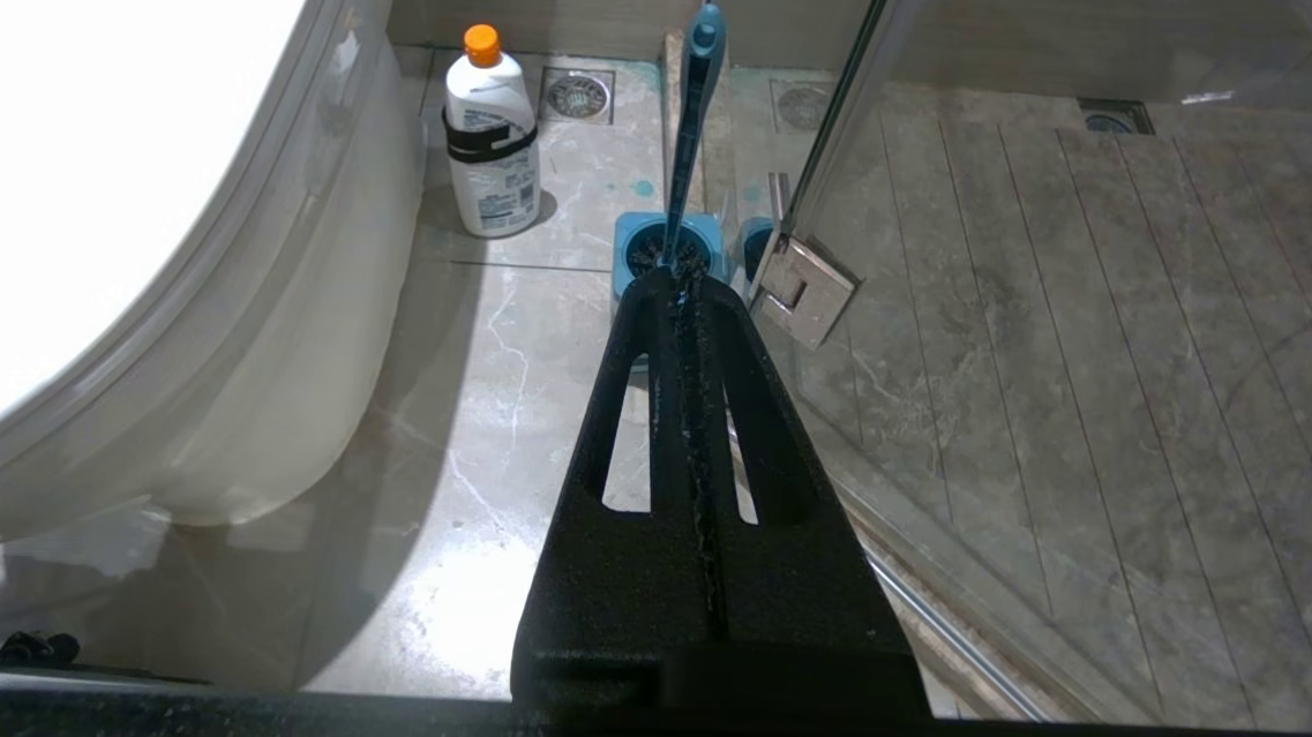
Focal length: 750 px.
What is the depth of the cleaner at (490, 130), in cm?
67.6
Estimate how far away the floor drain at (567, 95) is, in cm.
88.8
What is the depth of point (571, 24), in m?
0.86
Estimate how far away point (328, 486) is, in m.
0.64
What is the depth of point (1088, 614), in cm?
52.5
